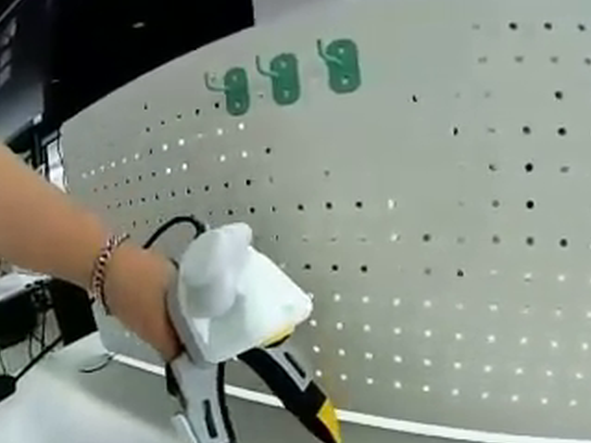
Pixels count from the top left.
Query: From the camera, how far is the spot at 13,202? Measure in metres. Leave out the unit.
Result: 0.220
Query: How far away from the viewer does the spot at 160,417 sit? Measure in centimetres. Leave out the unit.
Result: 37.5
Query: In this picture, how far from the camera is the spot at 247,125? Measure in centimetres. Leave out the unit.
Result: 34.3
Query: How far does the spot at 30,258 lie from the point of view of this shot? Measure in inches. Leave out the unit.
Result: 9.3
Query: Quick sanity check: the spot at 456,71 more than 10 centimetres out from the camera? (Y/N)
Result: Y
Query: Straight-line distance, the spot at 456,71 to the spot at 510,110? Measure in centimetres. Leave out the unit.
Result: 4.6
